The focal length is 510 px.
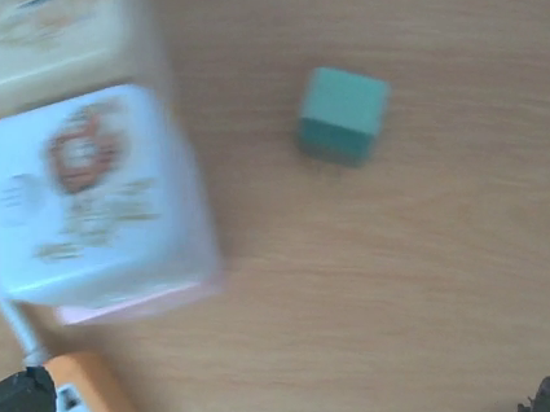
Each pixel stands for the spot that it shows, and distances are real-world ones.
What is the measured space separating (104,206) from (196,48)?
19.4 cm

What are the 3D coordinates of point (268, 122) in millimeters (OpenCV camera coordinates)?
(-4, -49, 302)

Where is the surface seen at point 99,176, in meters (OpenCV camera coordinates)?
(-0.050, -0.008, 0.147)

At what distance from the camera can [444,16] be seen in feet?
1.014

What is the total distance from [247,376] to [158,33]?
0.211 m

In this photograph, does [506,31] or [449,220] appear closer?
[449,220]

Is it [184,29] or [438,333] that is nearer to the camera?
[438,333]

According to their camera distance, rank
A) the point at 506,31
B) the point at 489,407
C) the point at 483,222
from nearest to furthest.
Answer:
the point at 489,407 < the point at 483,222 < the point at 506,31

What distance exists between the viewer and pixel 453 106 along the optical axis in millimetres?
297

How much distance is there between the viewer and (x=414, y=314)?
0.275m

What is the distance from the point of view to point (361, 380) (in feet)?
0.884

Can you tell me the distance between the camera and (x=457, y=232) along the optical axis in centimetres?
28.2

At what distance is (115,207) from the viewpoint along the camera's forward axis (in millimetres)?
145

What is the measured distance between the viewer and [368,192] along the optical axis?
29.0 cm

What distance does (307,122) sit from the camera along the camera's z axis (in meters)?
0.273

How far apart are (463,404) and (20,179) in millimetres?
237

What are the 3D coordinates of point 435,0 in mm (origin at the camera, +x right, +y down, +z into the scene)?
(98, -125, 312)

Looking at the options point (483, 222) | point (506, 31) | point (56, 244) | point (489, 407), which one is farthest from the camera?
point (506, 31)

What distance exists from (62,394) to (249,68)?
0.675ft

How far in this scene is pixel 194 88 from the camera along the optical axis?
309 millimetres

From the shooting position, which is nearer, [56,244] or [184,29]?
[56,244]

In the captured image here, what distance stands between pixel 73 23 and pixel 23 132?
0.037 metres

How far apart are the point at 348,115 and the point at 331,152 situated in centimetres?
2.1
